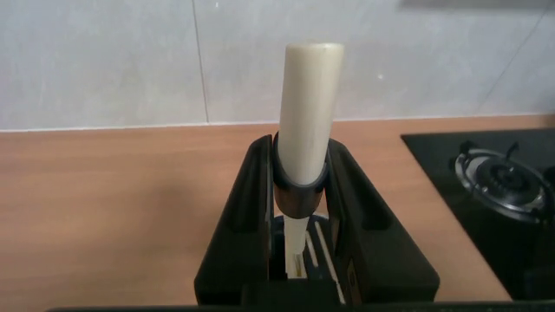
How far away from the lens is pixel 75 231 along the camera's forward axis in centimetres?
45.9

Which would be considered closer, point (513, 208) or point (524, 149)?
point (513, 208)

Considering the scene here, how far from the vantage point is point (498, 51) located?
68.9 centimetres

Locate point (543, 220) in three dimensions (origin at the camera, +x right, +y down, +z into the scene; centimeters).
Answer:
(56.2, 13.3, 58.1)

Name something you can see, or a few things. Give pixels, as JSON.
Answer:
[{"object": "cream-handled knife", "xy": [310, 104]}]

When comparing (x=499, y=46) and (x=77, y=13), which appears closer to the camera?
(x=77, y=13)

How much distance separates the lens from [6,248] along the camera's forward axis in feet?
1.414

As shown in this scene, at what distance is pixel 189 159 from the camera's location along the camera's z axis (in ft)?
1.948

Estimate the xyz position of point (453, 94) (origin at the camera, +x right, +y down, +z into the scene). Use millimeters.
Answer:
(488, -176, 769)

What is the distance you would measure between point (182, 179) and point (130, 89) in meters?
0.252

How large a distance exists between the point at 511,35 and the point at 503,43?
0.022 meters

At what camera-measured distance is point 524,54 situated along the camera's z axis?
708 millimetres

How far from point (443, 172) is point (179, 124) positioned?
64.5 centimetres

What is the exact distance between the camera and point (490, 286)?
1.553 feet

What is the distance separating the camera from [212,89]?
2.147 ft

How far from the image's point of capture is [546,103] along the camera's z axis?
85.4cm

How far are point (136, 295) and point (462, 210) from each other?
622mm

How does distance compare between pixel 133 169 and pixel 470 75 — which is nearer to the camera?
pixel 133 169
